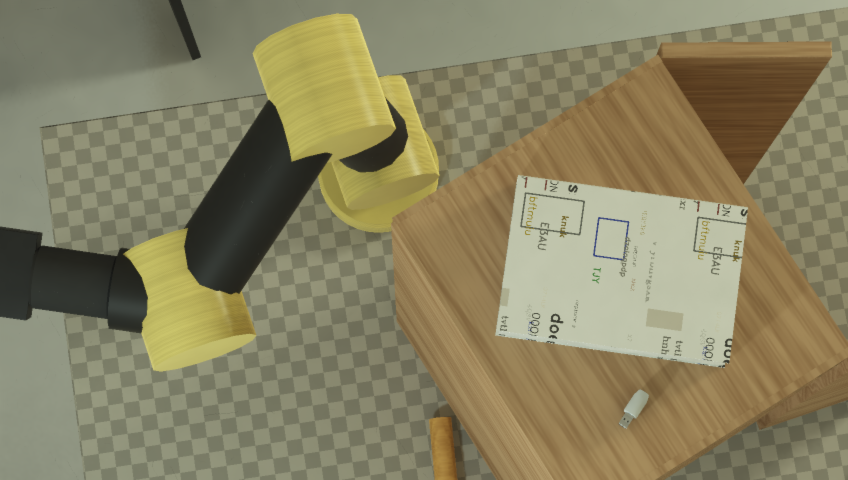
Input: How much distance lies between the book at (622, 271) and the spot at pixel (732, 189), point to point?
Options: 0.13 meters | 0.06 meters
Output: 0.13 meters
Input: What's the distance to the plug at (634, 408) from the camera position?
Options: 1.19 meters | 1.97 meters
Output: 1.97 meters
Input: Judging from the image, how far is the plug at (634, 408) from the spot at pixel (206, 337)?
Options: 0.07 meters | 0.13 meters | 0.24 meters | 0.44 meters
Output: 0.44 meters
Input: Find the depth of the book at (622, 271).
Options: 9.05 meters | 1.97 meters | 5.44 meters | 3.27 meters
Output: 1.97 meters
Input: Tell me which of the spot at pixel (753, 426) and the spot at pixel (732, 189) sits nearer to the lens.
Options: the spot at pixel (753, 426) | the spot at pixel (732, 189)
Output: the spot at pixel (732, 189)
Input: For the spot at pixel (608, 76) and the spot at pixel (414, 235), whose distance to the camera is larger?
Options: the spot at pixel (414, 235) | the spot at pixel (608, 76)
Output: the spot at pixel (608, 76)
